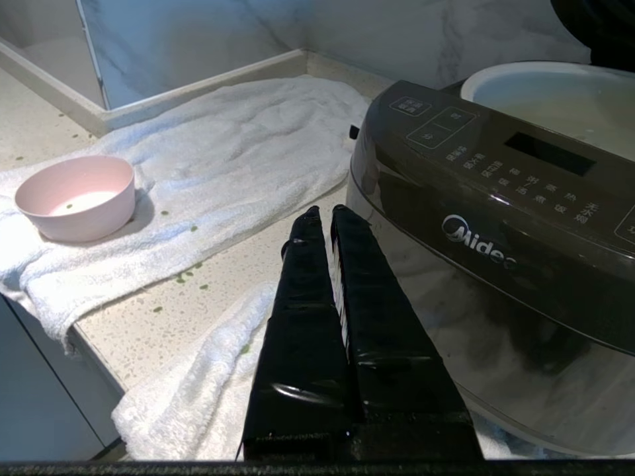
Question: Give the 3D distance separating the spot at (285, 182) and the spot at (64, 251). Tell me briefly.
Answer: They're about 25.7cm apart.

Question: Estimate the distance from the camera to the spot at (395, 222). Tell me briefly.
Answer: The camera is 24.8cm from the spot at (395, 222).

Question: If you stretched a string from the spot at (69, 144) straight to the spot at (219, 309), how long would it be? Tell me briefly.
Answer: Roughly 37.9cm.

